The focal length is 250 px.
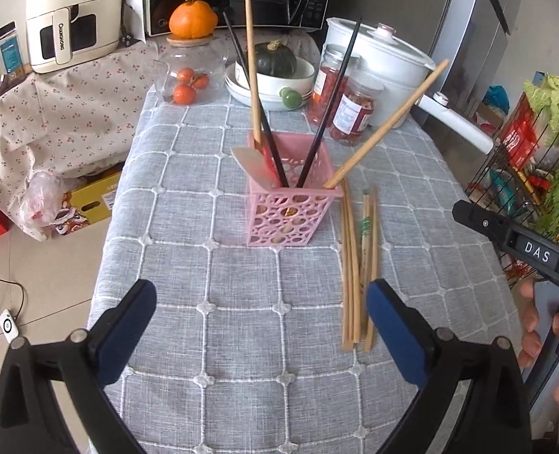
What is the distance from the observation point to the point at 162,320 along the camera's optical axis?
200 millimetres

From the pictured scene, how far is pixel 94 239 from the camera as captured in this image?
1.724 feet

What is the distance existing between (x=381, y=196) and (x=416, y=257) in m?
0.105

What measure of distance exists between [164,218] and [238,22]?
462 mm

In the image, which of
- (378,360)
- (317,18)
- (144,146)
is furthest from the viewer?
(317,18)

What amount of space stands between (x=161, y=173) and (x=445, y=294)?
1.321 feet

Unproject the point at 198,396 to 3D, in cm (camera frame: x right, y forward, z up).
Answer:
(-6.4, 16.9, -14.5)

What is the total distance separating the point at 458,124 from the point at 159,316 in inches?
23.05

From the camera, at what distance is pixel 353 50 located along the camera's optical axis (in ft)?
1.078

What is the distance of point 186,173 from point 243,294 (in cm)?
17.0

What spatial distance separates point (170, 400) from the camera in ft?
0.524

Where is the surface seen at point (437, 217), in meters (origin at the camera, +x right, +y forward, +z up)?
(0.256, 0.346, 0.012)

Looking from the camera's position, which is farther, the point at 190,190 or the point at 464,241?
the point at 464,241

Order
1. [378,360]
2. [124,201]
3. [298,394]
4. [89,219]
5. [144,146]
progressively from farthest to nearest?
[89,219] → [144,146] → [124,201] → [378,360] → [298,394]

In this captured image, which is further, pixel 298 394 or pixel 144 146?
pixel 144 146

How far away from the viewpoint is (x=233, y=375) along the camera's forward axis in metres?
0.187

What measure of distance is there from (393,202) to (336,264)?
0.148 meters

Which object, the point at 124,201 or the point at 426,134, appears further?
the point at 426,134

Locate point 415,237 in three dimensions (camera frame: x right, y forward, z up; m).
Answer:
(0.190, 0.313, -0.017)

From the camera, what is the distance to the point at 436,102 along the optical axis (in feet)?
1.255

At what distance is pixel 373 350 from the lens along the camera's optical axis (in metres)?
0.219

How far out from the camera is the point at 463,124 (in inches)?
14.93

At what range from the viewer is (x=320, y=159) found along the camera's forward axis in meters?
0.228
